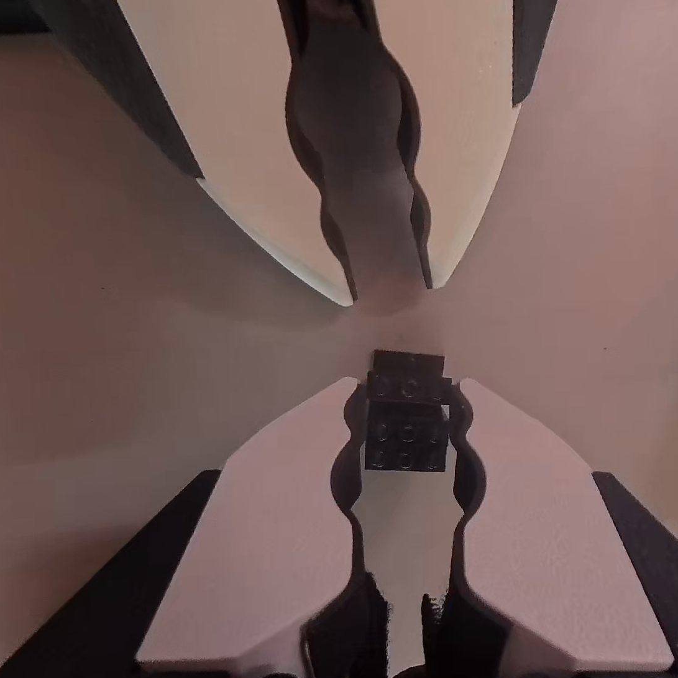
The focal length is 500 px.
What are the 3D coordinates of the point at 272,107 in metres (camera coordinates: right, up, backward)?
(-0.011, 0.045, -0.113)

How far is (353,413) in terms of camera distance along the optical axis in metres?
0.114

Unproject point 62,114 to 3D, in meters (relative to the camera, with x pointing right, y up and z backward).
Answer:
(-0.079, 0.063, -0.177)

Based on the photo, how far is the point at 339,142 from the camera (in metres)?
0.169

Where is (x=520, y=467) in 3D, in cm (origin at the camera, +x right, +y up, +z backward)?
(3.5, -2.5, -8.9)

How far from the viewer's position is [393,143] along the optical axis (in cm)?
16.8

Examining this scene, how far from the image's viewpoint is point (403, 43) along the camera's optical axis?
0.106 meters

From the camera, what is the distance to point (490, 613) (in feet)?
0.201

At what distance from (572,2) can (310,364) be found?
0.449ft

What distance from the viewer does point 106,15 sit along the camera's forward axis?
0.103 meters

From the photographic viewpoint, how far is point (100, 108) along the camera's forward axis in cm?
17.6

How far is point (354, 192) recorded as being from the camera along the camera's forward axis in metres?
0.170

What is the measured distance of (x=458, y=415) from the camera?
0.116 m
